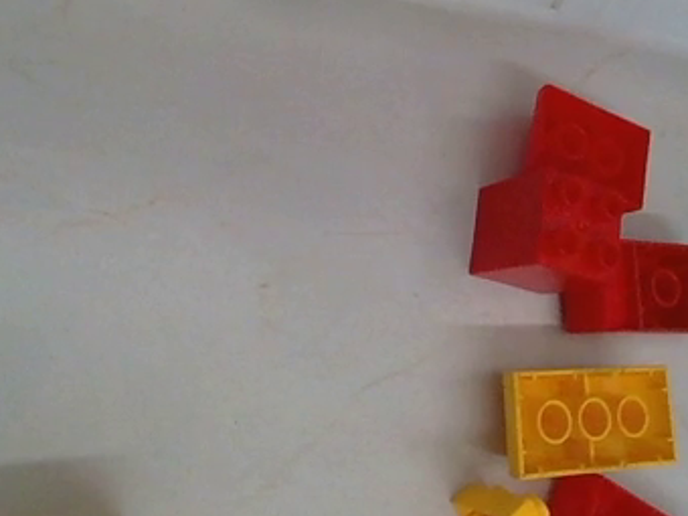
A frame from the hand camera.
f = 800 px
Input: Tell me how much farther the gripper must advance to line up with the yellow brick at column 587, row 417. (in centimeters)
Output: Approximately 12.4 centimeters.
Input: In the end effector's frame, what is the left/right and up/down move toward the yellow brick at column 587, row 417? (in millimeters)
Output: 76 millimeters right; 118 millimeters down.
